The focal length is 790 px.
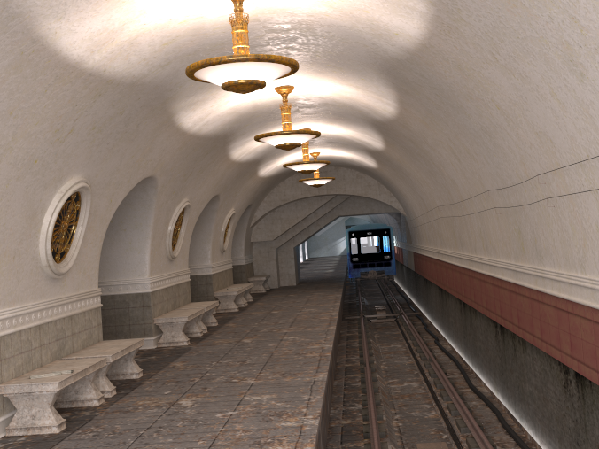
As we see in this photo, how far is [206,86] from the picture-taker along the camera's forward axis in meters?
10.4

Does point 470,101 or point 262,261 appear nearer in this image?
point 470,101

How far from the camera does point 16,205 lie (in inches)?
315

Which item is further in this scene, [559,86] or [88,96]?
[88,96]

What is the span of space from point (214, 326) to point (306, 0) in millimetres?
10378

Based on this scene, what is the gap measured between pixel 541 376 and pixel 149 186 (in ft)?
22.5

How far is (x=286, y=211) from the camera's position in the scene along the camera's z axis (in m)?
27.1

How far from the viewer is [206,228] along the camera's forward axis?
772 inches

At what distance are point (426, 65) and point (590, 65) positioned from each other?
11.0 feet

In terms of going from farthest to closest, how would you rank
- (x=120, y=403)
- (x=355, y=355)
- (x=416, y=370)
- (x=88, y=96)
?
1. (x=355, y=355)
2. (x=416, y=370)
3. (x=120, y=403)
4. (x=88, y=96)

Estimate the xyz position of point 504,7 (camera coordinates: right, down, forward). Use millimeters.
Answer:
(1407, -1489, 5322)

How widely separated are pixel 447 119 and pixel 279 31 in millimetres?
2515

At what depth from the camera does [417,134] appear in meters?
12.3

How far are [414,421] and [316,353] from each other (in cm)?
182

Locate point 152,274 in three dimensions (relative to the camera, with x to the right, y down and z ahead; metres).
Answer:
(-2.60, 0.88, 14.01)

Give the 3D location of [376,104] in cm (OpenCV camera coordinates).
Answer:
(117, -184, 1195)

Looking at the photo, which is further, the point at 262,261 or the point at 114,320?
the point at 262,261

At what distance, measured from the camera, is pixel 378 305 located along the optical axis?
30902mm

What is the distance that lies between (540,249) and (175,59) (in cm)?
449

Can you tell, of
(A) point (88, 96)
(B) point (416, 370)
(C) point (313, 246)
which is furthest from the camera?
(C) point (313, 246)

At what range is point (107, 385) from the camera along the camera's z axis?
952cm

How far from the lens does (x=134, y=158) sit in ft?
35.8

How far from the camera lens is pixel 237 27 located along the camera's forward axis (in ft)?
22.6
